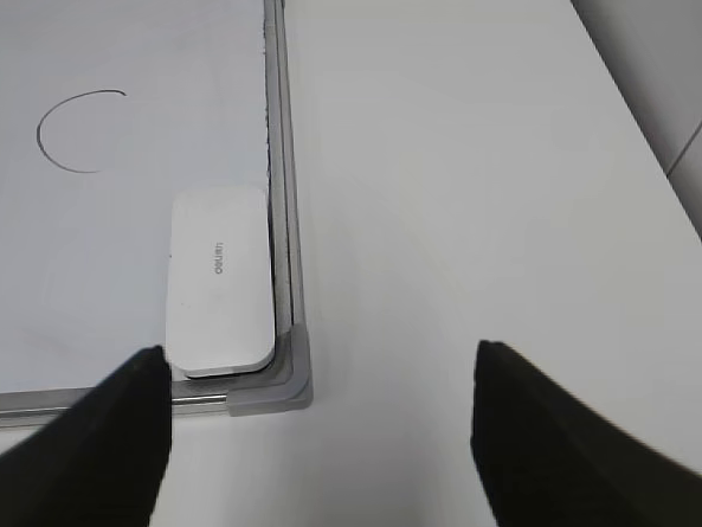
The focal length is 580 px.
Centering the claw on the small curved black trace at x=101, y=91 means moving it 17.1 centimeters left and 0.3 centimeters up.
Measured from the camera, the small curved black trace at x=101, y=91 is 47.7 centimeters away.
